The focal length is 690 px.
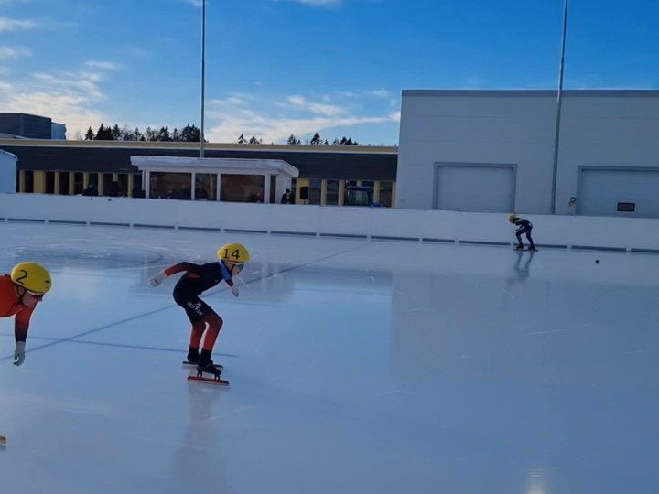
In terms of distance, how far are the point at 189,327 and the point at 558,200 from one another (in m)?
24.2

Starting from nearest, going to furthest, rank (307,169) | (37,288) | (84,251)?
(37,288), (84,251), (307,169)

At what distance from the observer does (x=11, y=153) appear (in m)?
40.6

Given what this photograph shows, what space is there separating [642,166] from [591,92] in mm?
3546

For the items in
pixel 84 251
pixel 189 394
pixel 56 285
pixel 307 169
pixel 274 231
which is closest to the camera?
pixel 189 394

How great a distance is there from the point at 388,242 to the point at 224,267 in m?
16.3

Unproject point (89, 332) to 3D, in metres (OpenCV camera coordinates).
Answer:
(-2.34, 0.83, 6.59)

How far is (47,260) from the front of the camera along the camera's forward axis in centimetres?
1261

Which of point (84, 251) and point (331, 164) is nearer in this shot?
point (84, 251)

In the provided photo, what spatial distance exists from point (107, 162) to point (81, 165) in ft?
5.54

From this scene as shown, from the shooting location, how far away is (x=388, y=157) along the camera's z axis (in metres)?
40.6

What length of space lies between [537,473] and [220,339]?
3.66 meters

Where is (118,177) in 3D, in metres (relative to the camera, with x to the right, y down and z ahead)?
(-12.74, -4.23, 41.05)

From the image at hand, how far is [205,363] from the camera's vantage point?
5.21 m

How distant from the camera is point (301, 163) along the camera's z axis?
40127 millimetres

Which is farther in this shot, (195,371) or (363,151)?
(363,151)

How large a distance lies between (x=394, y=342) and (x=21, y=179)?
41.0 meters

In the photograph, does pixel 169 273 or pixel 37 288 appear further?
pixel 169 273

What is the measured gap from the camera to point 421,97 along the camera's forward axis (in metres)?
29.8

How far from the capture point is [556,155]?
26.2 m

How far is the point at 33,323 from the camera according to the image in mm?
6800

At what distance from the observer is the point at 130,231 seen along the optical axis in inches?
855

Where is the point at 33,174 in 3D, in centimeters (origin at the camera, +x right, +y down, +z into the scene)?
(-1853, -456, 4227)
